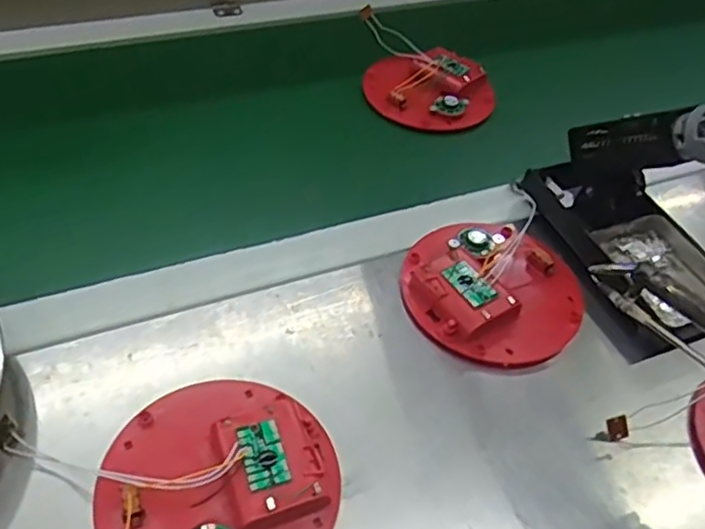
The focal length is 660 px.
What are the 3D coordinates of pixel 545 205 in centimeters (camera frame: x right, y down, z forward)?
(14.7, -4.5, 50.6)

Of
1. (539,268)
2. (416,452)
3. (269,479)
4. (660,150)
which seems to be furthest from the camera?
(539,268)

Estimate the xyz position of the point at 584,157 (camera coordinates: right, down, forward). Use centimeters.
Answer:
(17.3, -8.0, 49.6)

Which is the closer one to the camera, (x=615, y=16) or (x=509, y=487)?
(x=509, y=487)

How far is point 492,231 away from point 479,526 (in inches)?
8.66

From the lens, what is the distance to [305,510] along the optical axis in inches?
12.83

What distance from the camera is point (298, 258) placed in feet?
1.567

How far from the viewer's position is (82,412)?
0.372 m

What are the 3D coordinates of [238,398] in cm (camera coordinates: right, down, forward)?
(-6.5, 7.6, 37.8)

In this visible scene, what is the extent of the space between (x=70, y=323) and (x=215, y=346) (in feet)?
0.306

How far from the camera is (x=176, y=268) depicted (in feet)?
1.500

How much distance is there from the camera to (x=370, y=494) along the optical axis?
0.356 metres

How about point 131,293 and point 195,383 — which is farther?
point 131,293

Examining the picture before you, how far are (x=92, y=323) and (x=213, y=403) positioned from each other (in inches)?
4.04

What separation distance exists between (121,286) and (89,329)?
0.040 meters

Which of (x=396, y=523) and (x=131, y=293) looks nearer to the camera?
(x=396, y=523)

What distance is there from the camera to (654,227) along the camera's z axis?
1.654 feet

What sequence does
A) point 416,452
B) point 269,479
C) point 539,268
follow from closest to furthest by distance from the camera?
point 269,479 → point 416,452 → point 539,268

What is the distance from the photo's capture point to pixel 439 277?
0.436 meters

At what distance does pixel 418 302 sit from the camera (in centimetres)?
44.0

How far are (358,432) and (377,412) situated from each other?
0.018m

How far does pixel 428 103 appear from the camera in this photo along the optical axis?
61.2cm

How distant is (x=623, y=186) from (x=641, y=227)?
4.2 centimetres
